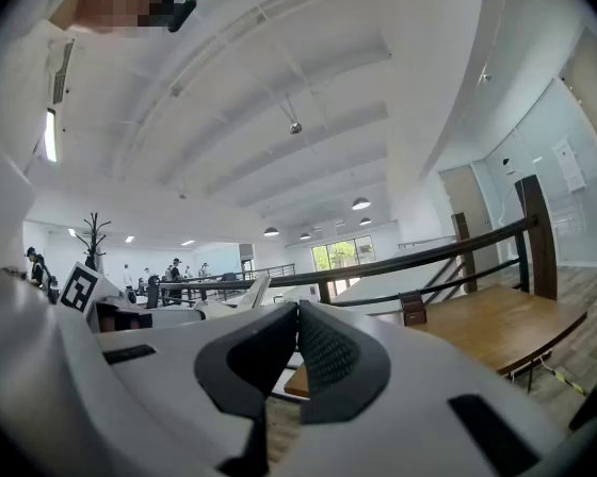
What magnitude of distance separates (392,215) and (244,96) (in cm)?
587.8

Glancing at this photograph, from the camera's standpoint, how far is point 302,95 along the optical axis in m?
2.128

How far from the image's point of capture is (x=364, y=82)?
192.1 centimetres

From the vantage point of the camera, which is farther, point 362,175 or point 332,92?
point 362,175

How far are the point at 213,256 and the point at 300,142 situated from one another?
14.852ft

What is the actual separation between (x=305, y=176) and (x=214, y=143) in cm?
291.4

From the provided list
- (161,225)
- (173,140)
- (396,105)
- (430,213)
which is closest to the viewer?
(396,105)

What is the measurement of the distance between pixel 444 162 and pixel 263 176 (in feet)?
15.264

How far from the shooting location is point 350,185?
546.7 centimetres

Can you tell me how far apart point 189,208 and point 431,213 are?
6.504m

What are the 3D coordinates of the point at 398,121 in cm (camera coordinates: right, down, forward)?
(188.9, -216.8, 227.9)

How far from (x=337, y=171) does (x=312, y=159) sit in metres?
1.016

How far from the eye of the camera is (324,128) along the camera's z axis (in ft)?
10.052

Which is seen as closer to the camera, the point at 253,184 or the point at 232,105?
the point at 232,105

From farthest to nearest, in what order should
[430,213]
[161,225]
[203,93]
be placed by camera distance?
[161,225], [430,213], [203,93]

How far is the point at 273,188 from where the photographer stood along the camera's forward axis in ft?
17.083

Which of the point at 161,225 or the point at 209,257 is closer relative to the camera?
the point at 161,225

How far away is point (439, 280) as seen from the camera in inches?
72.74

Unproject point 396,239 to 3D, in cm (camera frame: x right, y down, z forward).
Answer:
(372.2, 6.9, 559.4)

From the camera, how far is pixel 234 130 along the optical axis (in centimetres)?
245.0

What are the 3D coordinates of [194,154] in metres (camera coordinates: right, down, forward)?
(-2.302, -1.797, 2.902)

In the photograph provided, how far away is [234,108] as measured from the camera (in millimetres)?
2161

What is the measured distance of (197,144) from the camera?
2.747 metres
